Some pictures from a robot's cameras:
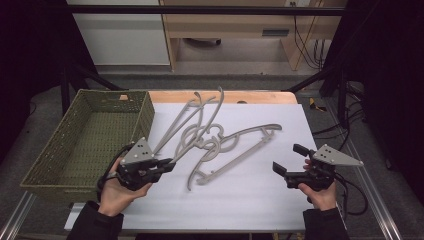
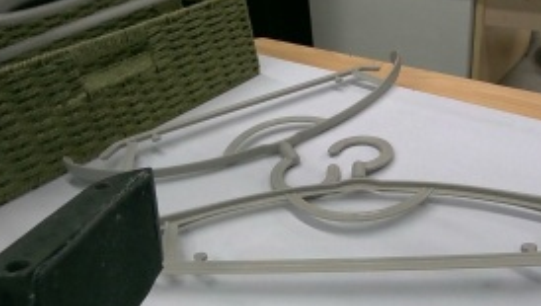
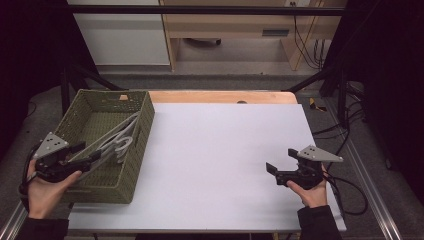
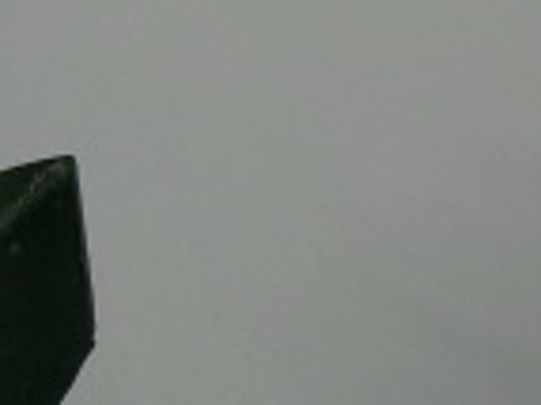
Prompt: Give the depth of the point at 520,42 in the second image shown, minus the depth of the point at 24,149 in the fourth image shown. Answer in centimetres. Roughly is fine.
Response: 141 cm

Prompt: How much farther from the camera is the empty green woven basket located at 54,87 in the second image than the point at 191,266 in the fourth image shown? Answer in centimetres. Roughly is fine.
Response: 18 cm

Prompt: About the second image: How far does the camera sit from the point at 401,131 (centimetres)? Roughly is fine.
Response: ~43 cm

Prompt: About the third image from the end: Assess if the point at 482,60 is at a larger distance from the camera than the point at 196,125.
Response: Yep

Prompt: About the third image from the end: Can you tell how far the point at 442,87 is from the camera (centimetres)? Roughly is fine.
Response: ~51 cm

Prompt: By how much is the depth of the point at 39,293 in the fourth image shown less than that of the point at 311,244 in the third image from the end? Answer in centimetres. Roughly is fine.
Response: 24 cm

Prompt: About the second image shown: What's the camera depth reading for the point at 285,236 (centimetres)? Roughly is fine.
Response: ~34 cm

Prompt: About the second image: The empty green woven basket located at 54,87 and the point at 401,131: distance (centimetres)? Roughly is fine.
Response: ~35 cm

